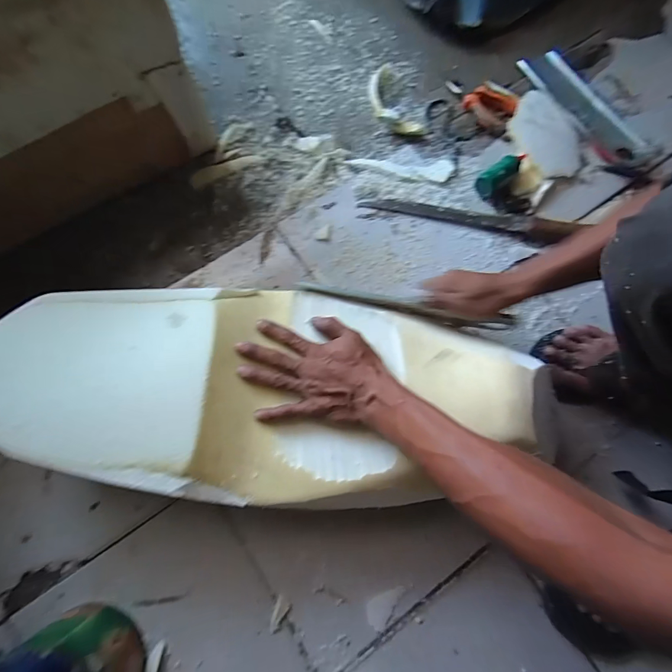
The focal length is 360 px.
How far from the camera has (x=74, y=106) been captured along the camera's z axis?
0.467m

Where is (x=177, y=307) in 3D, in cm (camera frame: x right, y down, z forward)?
(-19.5, -3.5, 43.8)

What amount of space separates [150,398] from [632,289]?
18.68 inches

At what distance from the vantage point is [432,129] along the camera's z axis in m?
0.678

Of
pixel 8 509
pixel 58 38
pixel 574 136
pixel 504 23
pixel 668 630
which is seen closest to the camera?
pixel 668 630

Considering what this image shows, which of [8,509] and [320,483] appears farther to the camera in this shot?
[8,509]

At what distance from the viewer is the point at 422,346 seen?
441mm

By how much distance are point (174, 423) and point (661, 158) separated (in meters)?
0.924

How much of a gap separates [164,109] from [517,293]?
57.0cm

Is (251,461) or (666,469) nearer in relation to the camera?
(251,461)

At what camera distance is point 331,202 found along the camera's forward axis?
62.2cm

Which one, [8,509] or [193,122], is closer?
[8,509]

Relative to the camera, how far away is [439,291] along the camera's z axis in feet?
1.479

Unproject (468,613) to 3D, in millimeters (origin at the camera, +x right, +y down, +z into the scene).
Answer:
(174, 365, 467)

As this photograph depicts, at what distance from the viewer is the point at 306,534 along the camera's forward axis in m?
0.494

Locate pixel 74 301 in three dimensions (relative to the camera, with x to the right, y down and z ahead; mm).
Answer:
(-318, -42, 431)

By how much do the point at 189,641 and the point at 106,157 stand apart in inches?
27.18

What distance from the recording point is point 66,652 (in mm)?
380

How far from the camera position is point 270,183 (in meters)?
0.641

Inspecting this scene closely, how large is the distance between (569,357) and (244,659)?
60.8 cm

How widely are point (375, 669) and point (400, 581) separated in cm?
10.3

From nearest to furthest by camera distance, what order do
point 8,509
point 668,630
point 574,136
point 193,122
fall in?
point 668,630
point 8,509
point 193,122
point 574,136

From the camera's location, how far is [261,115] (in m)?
0.671
